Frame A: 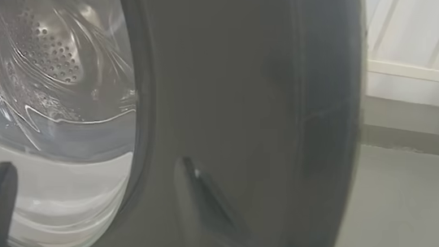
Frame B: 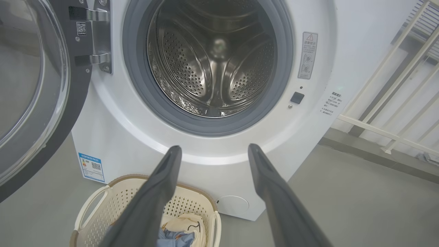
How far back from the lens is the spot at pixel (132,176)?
The spot at pixel (132,176) lies at roughly 1.4ft from the camera.

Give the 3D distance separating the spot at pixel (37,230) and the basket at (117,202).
From the spot at pixel (37,230) to the basket at (117,202) it is 0.6ft.

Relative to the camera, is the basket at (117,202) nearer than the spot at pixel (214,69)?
Yes

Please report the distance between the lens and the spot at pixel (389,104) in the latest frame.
Seen from the camera, the spot at pixel (389,104) in the latest frame lies at a depth of 3.8ft.

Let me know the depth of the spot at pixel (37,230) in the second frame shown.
The depth of the spot at pixel (37,230) in the second frame shown is 1.2ft.

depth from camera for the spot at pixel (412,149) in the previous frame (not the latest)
The camera is separated from the spot at pixel (412,149) in the previous frame (not the latest) by 4.6ft.

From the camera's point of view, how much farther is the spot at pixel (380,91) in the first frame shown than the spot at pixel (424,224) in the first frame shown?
Along the optical axis, the spot at pixel (380,91) in the first frame shown is offset behind the spot at pixel (424,224) in the first frame shown by 1.5ft.

